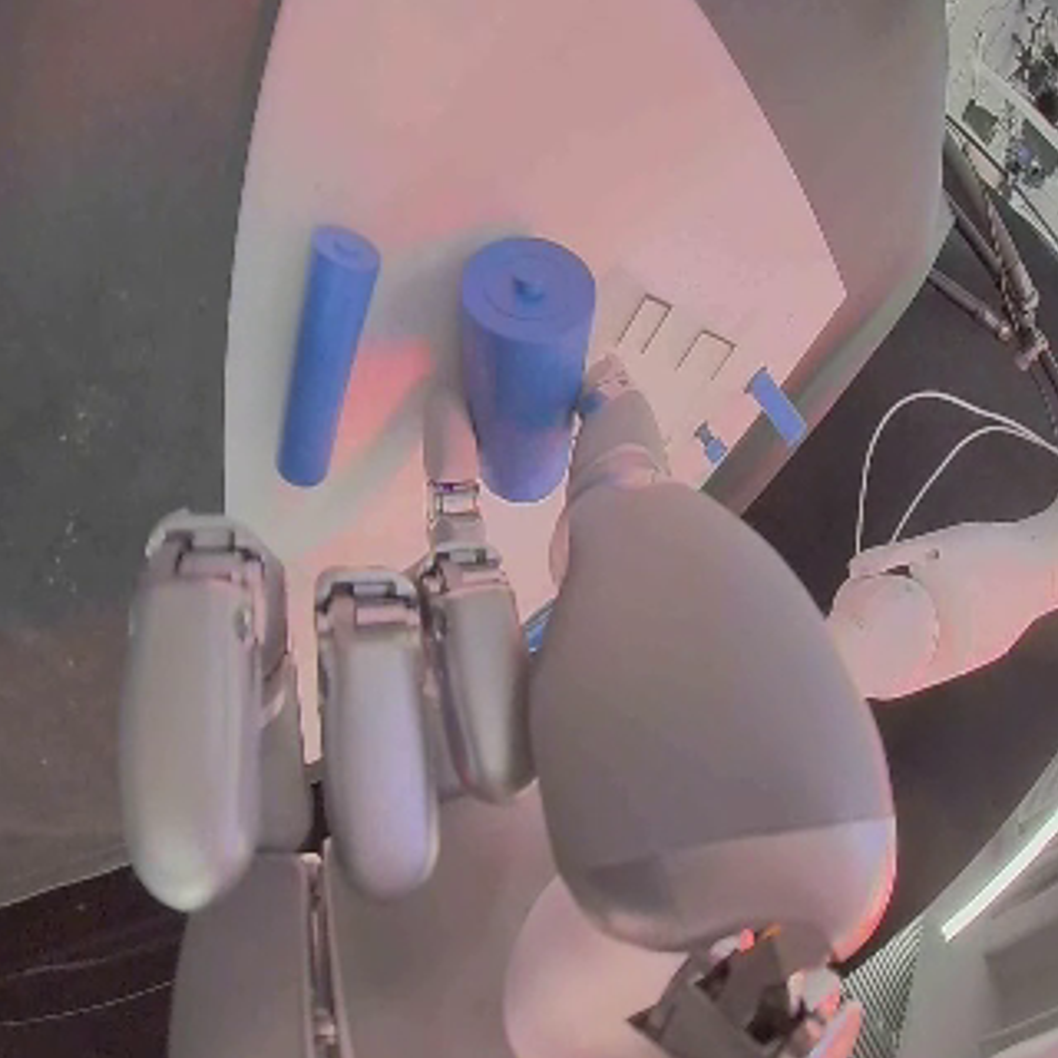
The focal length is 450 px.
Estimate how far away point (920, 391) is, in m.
0.574
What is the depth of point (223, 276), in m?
0.074
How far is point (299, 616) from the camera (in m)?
0.160
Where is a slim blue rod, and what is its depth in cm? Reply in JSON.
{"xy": [325, 348], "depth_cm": 8.2}
